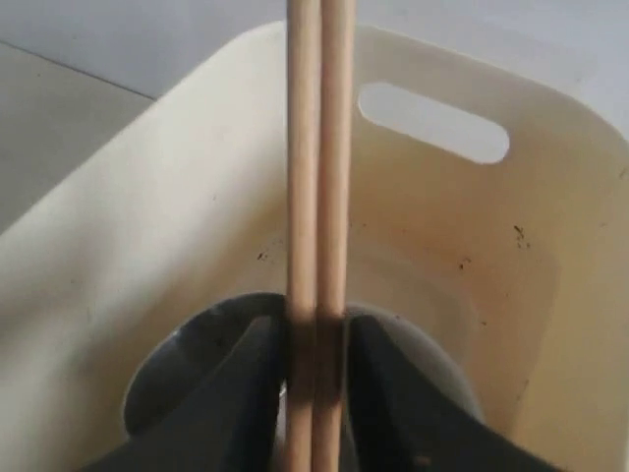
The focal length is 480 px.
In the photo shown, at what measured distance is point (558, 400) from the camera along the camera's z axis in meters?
0.166

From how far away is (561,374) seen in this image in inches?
6.80

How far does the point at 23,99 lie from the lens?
0.379 meters

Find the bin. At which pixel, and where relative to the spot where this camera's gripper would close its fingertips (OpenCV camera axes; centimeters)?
(549,296), offset (10.2, 0.1, 9.3)

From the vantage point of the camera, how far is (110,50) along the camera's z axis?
1.208ft

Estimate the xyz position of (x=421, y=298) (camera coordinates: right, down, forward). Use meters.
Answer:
(0.066, 0.050, 0.294)

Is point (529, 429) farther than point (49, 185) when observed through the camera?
No

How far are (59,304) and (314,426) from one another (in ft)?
0.367

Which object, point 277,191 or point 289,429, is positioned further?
point 277,191

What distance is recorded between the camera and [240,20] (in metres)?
0.296

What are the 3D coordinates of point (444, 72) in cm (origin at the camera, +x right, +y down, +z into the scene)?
(5.9, -6.4, 21.5)

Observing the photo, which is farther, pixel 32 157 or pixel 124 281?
pixel 32 157

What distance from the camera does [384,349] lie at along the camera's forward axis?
9.7 cm

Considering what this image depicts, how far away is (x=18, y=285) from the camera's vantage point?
156 mm

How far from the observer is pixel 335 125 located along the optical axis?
9.7cm

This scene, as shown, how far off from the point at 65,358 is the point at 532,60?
24.6 centimetres

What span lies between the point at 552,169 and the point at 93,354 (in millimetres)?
210

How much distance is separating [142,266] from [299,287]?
0.426 ft
